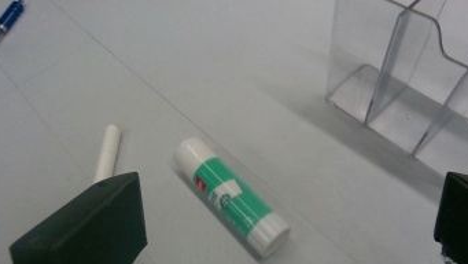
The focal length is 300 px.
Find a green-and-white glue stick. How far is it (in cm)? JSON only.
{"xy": [262, 228], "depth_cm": 17.7}
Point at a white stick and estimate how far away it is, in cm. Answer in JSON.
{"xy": [109, 150], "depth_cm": 23.6}
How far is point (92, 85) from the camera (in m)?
0.29
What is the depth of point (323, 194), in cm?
21.0
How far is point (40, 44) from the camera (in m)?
0.33
